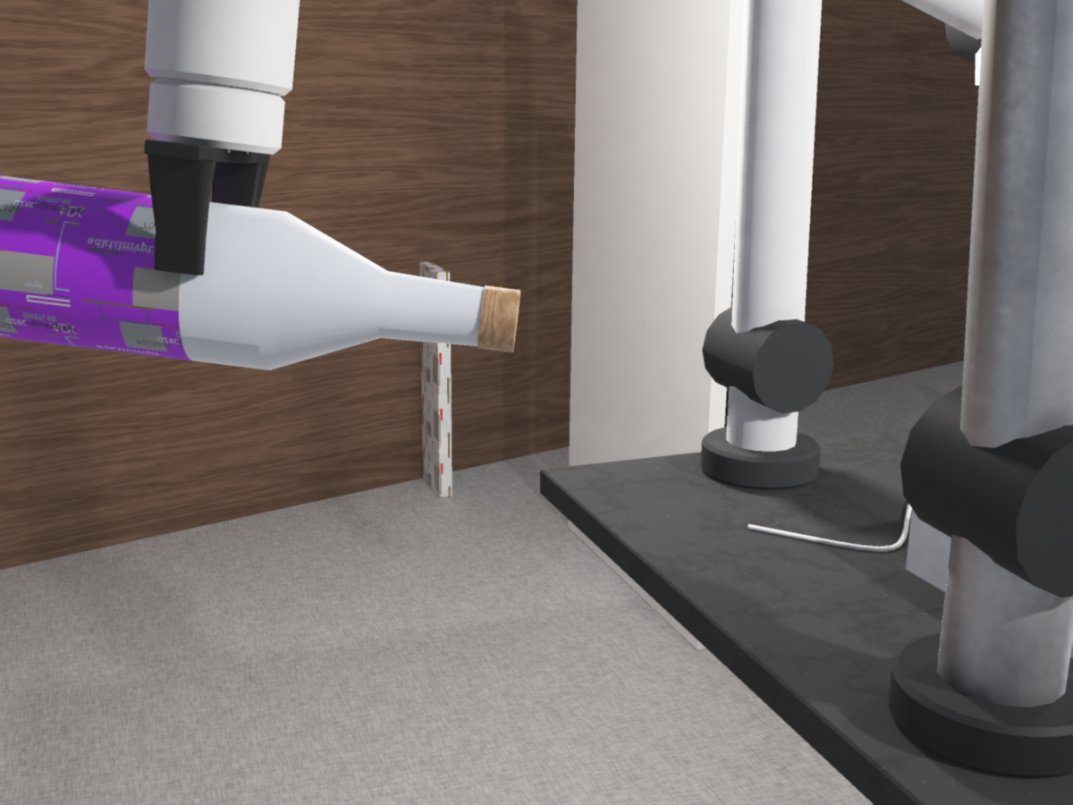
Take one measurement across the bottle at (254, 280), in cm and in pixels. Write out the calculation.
True size ≈ 7.3 cm
Opposite edges: (244, 366), (263, 209)
Size in the image = √((263 − 244)² + (366 − 209)²) = 158 px
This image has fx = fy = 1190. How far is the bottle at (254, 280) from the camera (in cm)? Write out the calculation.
Distance = focal length × true size / size in the image = 1190 × 7.3 / 158 = 55.0 cm
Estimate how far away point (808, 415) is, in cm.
479.9
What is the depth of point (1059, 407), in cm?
70.5
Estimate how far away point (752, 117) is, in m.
1.18
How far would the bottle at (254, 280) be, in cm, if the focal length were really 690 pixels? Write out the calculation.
Distance = focal length × true size / size in the image = 690 × 7.3 / 158 = 31.9 cm
